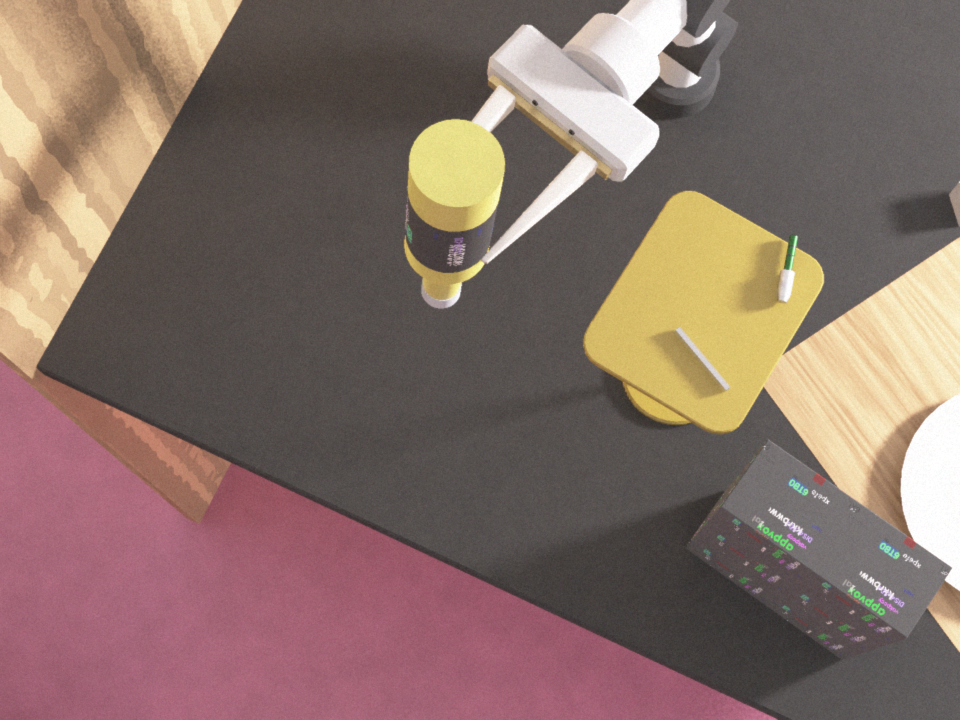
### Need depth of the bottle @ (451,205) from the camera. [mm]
950

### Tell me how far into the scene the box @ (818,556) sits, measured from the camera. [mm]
1088

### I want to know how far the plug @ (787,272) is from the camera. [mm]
1147

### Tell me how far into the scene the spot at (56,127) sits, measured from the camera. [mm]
1179

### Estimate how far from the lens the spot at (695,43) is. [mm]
1279

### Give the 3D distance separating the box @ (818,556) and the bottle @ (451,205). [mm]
375

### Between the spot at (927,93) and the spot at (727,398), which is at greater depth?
spot at (927,93)

